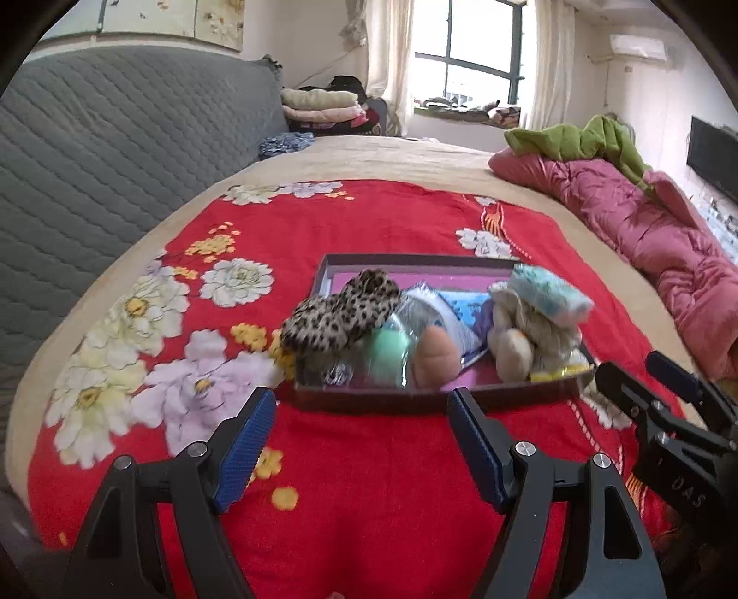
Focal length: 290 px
Does a 2 centimetres opening suffice to grasp the peach egg-shaped sponge located at (437, 358) across its width? Return a boolean.
Answer:
false
Who's farther from the camera here, the red floral blanket located at (367, 506) or the peach egg-shaped sponge located at (437, 358)?
Answer:
the peach egg-shaped sponge
